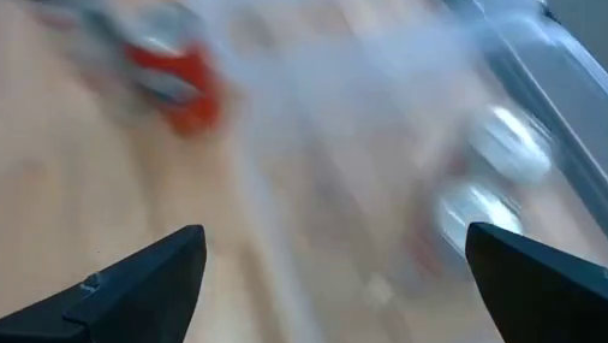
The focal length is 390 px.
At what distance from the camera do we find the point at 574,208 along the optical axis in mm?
376

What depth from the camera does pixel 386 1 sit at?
48.7cm

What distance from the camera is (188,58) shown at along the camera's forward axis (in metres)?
0.305

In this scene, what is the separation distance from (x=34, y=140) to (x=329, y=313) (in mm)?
337

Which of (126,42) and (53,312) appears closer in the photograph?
(53,312)

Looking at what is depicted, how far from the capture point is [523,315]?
8.3cm

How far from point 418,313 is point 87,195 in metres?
0.322

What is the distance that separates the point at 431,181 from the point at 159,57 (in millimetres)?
270

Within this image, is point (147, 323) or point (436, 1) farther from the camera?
point (436, 1)

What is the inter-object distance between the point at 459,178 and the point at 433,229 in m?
0.063

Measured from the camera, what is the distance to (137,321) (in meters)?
0.071

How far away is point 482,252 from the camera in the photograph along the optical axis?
0.100 metres

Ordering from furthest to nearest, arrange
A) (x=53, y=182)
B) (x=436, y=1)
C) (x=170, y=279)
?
(x=436, y=1) → (x=53, y=182) → (x=170, y=279)

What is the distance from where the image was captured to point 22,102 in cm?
41.1

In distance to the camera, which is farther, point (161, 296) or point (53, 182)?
point (53, 182)

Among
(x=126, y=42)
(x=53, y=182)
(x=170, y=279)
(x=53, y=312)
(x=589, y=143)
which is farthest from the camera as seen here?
(x=589, y=143)

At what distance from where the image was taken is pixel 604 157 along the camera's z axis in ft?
1.310

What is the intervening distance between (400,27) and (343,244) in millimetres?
279

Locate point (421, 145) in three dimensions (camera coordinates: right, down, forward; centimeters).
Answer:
(12.1, -2.7, 40.2)

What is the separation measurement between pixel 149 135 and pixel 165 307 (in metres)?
0.346

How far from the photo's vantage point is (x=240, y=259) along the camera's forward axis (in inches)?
13.62

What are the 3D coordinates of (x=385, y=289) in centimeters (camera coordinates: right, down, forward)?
(7.1, 10.3, 33.9)

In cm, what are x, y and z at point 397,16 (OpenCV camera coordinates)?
(11.4, -18.9, 47.8)
